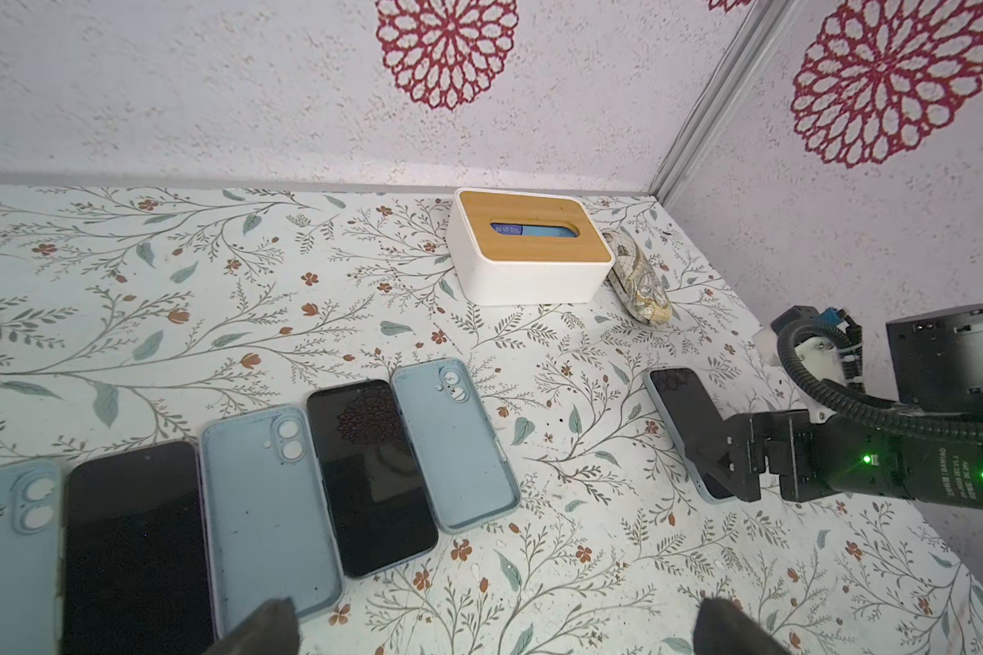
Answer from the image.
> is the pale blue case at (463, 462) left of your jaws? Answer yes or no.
yes
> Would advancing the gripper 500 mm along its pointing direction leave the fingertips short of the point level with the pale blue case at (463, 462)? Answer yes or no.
no
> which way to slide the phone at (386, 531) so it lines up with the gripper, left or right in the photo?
right
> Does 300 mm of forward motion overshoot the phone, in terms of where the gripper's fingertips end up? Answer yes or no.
yes
